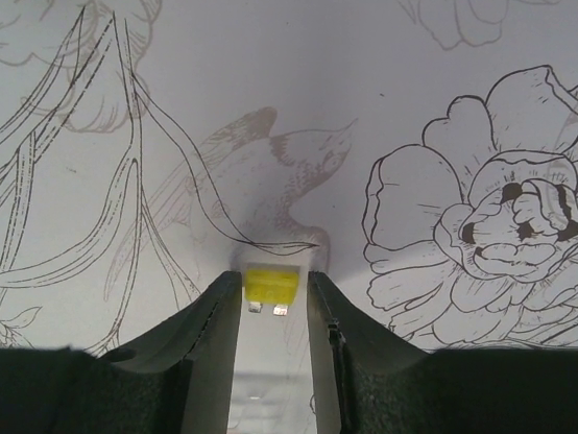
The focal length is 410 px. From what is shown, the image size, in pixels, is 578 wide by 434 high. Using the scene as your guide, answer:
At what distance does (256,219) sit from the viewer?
0.14m

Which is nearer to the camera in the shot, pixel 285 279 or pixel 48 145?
pixel 48 145

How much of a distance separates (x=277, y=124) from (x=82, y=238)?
0.259 ft

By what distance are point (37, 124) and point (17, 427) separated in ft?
0.39

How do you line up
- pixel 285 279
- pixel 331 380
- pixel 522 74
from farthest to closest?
pixel 285 279
pixel 522 74
pixel 331 380

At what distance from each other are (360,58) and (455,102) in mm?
32

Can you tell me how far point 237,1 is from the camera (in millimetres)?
110

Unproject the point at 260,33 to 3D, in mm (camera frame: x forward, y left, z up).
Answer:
(114, 8, 50)

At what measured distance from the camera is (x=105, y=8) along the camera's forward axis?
110mm

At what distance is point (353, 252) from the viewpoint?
147 mm

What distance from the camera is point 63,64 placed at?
0.12 meters

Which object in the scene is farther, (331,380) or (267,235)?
(267,235)

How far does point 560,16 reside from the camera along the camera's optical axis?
0.11 meters

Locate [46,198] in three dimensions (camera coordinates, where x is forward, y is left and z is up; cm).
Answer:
(13.4, 8.1, 0.6)

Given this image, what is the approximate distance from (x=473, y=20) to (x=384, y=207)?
0.06 m

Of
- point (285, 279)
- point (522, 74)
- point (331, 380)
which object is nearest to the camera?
point (331, 380)

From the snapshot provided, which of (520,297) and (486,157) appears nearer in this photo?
(486,157)

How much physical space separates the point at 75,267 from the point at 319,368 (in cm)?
9.7

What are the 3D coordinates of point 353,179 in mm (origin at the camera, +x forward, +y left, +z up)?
(134, -21, 12)

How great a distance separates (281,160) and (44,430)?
108 mm

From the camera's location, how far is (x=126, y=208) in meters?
0.14

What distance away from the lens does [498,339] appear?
167 mm

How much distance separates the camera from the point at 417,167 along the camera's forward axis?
0.13 meters
